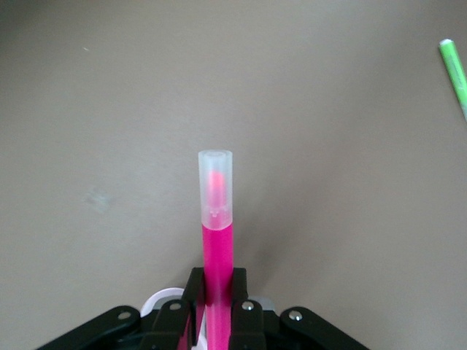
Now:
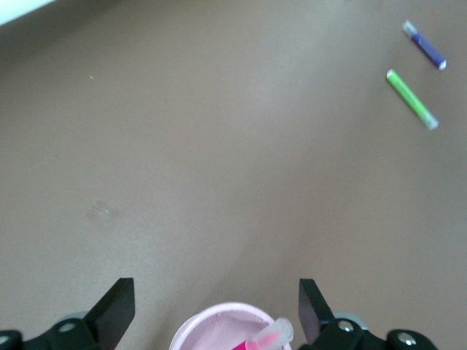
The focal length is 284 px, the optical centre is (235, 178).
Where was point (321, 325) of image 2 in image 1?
on the gripper
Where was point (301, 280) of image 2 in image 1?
on the gripper
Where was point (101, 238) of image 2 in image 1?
[94, 223]
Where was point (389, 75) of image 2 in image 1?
[443, 44]
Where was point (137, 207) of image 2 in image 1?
[124, 197]
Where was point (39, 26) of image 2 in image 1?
out of view
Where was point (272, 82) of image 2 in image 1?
[284, 53]
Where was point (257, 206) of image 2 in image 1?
[235, 204]
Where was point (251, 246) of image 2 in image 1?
hidden
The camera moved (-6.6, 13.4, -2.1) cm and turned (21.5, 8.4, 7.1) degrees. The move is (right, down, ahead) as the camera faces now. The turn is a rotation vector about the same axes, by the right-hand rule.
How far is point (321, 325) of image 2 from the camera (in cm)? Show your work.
Match in image 1: it moves with the camera, so can't triangulate
Depth ~ 11.3 cm
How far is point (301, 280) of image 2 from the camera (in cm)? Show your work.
Match in image 1: it moves with the camera, so can't triangulate
Depth ~ 14.3 cm
